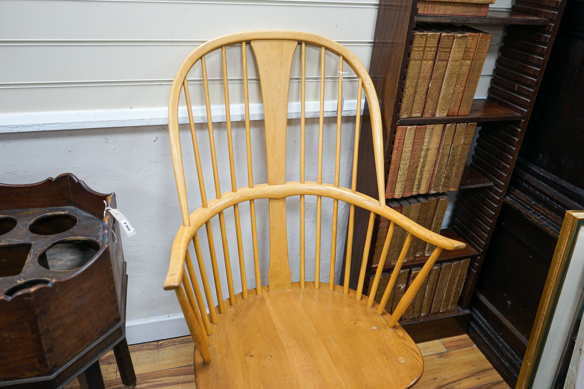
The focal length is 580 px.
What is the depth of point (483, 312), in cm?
180.0
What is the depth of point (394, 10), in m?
1.348
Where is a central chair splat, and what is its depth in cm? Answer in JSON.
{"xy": [275, 145], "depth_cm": 138.9}
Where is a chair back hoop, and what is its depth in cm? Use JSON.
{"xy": [276, 185], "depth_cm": 141.0}
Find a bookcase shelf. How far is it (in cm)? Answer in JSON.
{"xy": [489, 18], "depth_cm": 132.2}
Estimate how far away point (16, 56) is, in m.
1.288
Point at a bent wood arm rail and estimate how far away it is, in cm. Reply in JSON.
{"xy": [285, 193], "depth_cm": 140.7}
